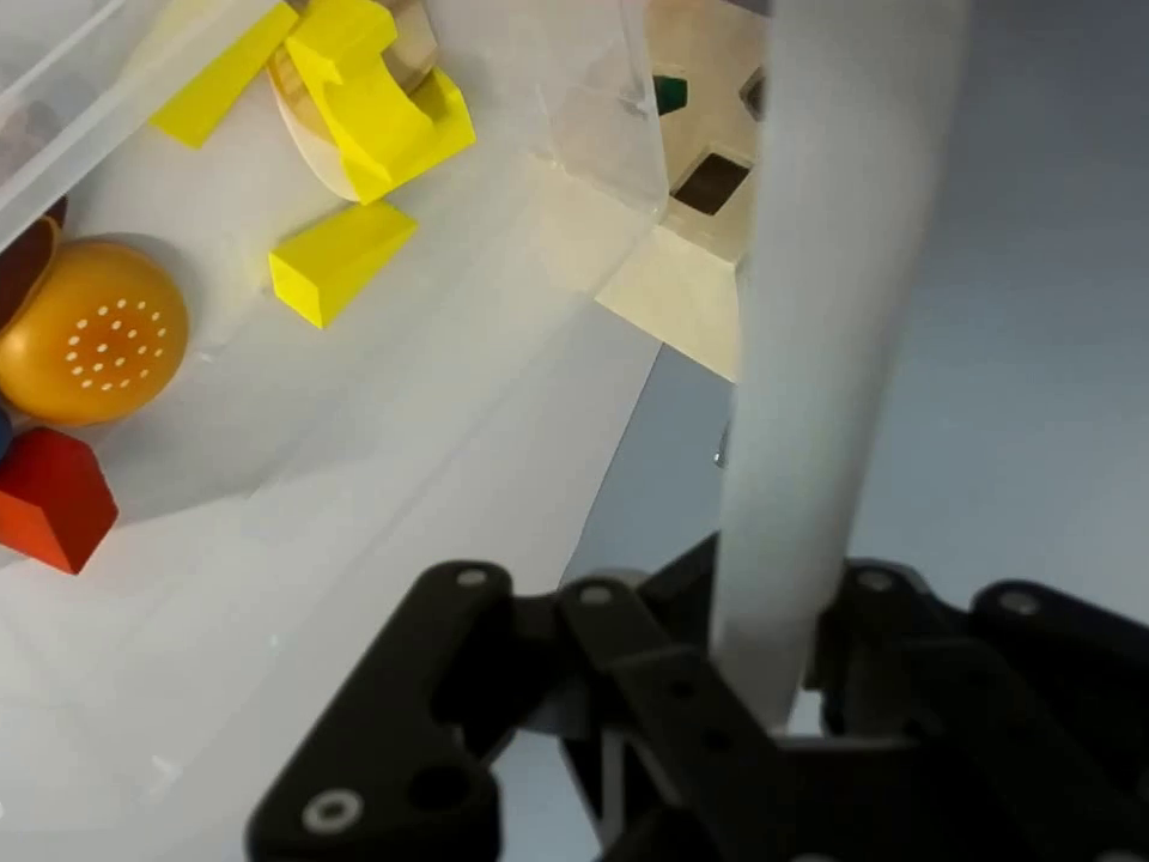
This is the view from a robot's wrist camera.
Estimate the red block's real width, not how big it looks in the image. Use cm.
Answer:
4.8
Give the depth of the red block relative to the camera. Use cm.
Answer:
31.3
